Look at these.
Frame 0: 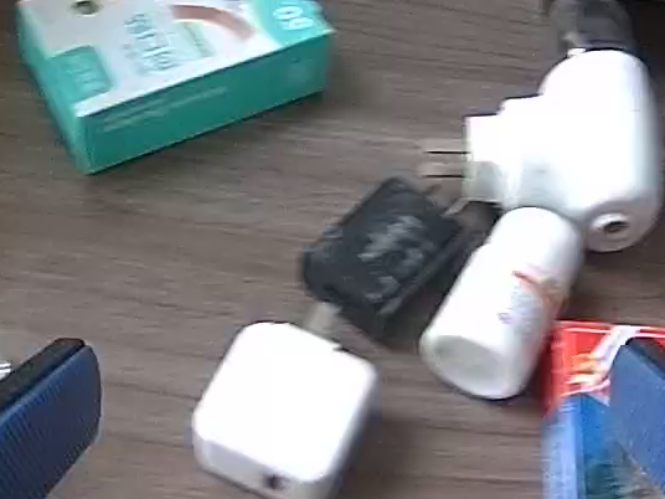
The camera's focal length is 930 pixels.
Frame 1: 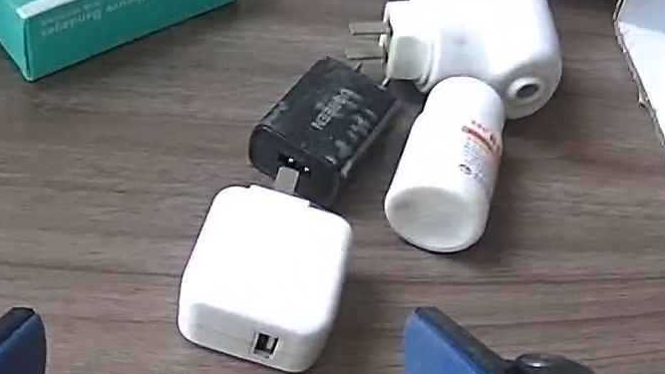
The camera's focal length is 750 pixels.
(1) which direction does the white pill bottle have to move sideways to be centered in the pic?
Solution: left
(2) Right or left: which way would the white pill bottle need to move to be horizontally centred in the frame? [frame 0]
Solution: left
